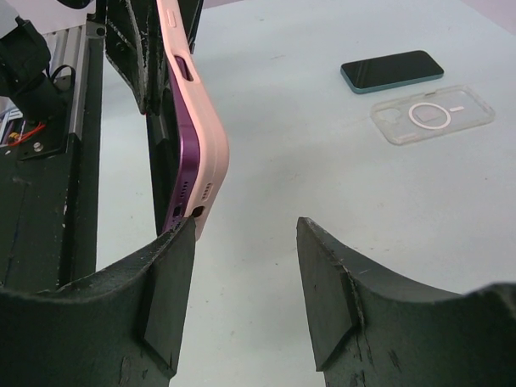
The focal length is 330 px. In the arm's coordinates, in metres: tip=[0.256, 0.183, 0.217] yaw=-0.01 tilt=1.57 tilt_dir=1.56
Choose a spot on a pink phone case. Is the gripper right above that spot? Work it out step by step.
Pink phone case: pixel (209, 128)
Where the gripper would land: (264, 341)
Error right in the image: about -0.010 m
Error up in the image: about 0.016 m
Image right, in the arm's axes = (cos(yaw), sin(yaw)) = (cos(-0.01), sin(-0.01)) = (1.000, -0.010)
Image up, in the arm's axes = (-sin(yaw), cos(yaw)) = (0.010, 1.000)
Move = error right * image right + error up * image up = -0.010 * (1.000, -0.010) + 0.016 * (0.010, 1.000) = (-0.010, 0.016) m
Target = tip + move = (0.256, 0.183) + (-0.010, 0.016) = (0.246, 0.199) m
Distance to move = sqrt((-0.010)^2 + 0.016^2) = 0.019 m
Lined up (within 0.02 m)? 0.019 < 0.02, so yes
